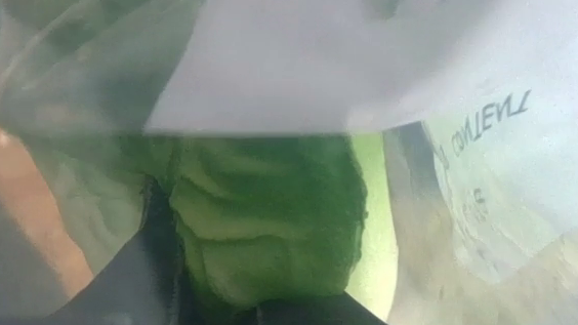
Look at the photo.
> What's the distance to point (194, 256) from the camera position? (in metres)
About 0.092 m from the camera.
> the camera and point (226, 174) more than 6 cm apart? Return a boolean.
true
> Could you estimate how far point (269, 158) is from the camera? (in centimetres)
9.3 cm or so.
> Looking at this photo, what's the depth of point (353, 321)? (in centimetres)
Approximately 7.7 cm.
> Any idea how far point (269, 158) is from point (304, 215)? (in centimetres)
Best guess: 0.9 cm.
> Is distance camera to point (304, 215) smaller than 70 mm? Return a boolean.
false
